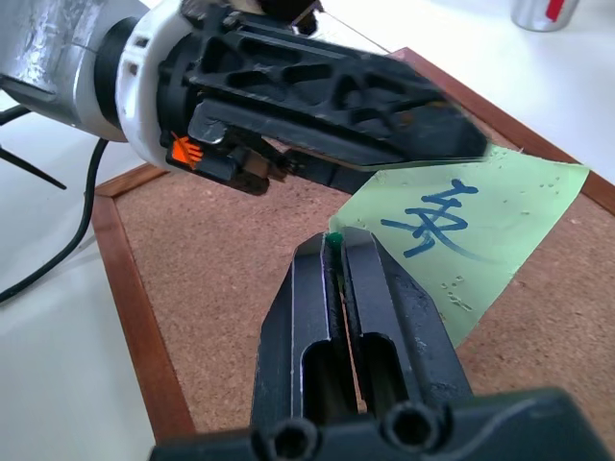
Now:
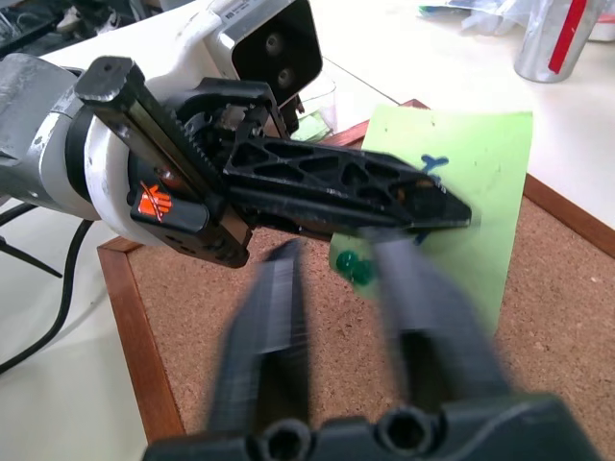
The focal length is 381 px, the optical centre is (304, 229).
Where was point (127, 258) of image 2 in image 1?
[114, 203]
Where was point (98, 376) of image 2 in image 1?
[86, 310]
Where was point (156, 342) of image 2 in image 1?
[142, 280]
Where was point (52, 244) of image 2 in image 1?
[39, 190]
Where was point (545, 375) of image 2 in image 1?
[519, 309]
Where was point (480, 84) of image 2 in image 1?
[474, 32]
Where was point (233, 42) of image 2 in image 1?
out of view
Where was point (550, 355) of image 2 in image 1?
[525, 291]
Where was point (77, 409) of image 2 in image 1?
[66, 340]
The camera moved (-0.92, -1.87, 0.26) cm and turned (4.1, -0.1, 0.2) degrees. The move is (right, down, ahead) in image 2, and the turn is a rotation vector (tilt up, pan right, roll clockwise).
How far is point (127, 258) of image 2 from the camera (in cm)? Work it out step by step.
Match in image 1: (114, 203)
Lens distortion: small
Without the rotation = (114, 203) rotated by (-4.1, 0.1, -0.2) degrees = (115, 231)
Shift in y = 231 - 258 = -27 px
Pixels from centre = 231 - 229 = 2 px
Depth = (focal length * move down - pixels from centre * move ahead) / shift = (381 * (-1.87) - 2 * 0.26) / (-27) = (-712.47 - 0.52) / (-27) = -712.99 / (-27) = 26.4 cm
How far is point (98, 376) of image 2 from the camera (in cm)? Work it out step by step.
Match in image 1: (86, 310)
Lens distortion: small
Without the rotation = (86, 310) rotated by (-4.1, 0.1, -0.2) degrees = (83, 340)
Shift in y = 340 - 376 = -36 px
Pixels from centre = 340 - 229 = 111 px
Depth = (focal length * move down - pixels from centre * move ahead) / shift = (381 * (-1.87) - 111 * 0.26) / (-36) = (-712.47 - 28.86) / (-36) = -741.33 / (-36) = 20.6 cm
